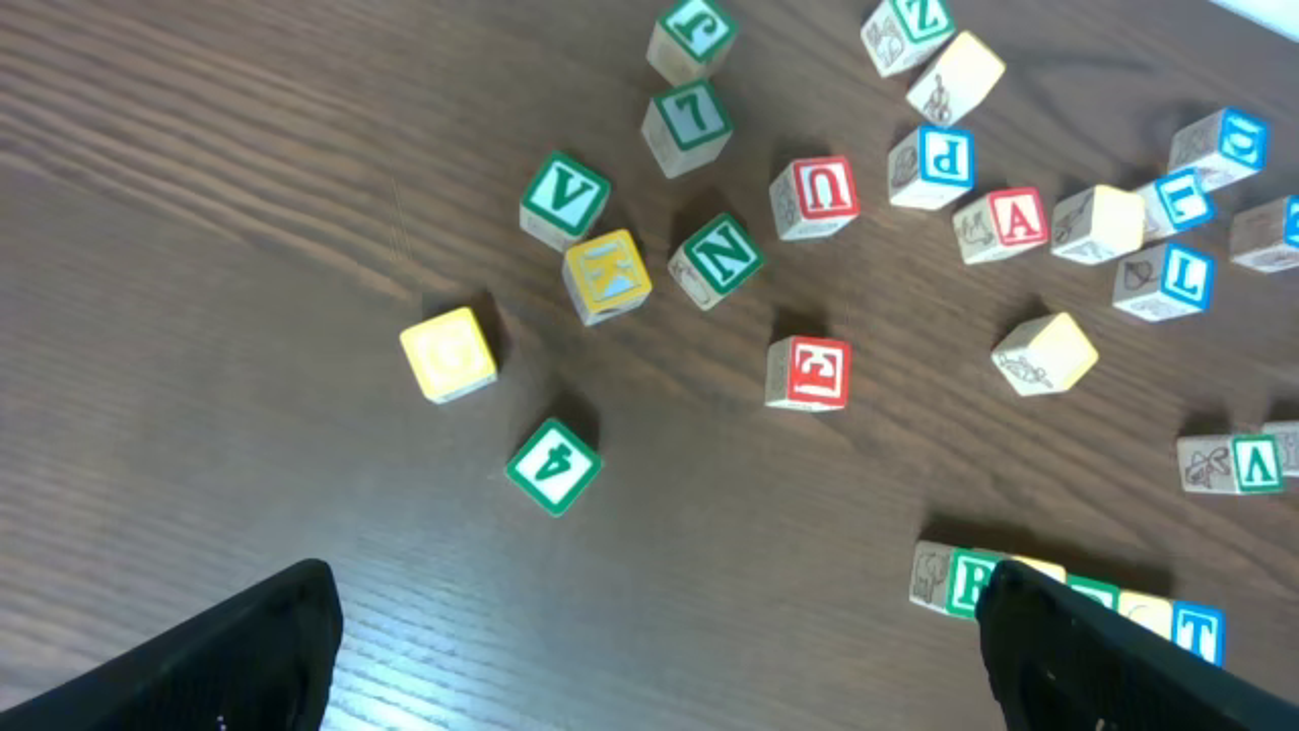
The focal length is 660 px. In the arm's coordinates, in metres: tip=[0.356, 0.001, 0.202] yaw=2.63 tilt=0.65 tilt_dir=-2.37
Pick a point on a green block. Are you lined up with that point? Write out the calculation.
Green block: pixel (553, 468)
Where the gripper would land, going straight down: (559, 516)
Offset right in the picture ~ -0.003 m
Offset up in the picture ~ 0.020 m
Picture right, in the arm's axes = (cos(yaw), sin(yaw)) = (cos(2.63), sin(2.63)) = (-0.872, 0.490)
Picture up, in the arm's axes = (-sin(yaw), cos(yaw)) = (-0.490, -0.872)
Move = offset right * picture right + offset up * picture up = -0.003 * (-0.872, 0.490) + 0.020 * (-0.490, -0.872) = (-0.007, -0.019) m
Goal = tip + move = (0.356, 0.001) + (-0.007, -0.019) = (0.349, -0.018) m
Distance to move = sqrt((-0.007)**2 + (-0.019)**2) = 0.02025 m
Lined up (within 0.02 m)? 0.02025 >= 0.02, so no
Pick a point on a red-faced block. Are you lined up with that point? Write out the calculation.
Red-faced block: pixel (808, 362)
Where the gripper would land, going straight down: (559, 516)
Offset right in the picture ~ 0.110 m
Offset up in the picture ~ 0.068 m
Picture right, in the arm's axes = (cos(yaw), sin(yaw)) = (cos(2.63), sin(2.63)) = (-0.872, 0.490)
Picture up, in the arm's axes = (-sin(yaw), cos(yaw)) = (-0.490, -0.872)
Move = offset right * picture right + offset up * picture up = 0.110 * (-0.872, 0.490) + 0.068 * (-0.490, -0.872) = (-0.129, -0.005) m
Goal = tip + move = (0.356, 0.001) + (-0.129, -0.005) = (0.227, -0.004) m
Distance to move = sqrt((-0.129)**2 + (-0.005)**2) = 0.129 m
Lined up (within 0.02 m)? 0.129 >= 0.02, so no
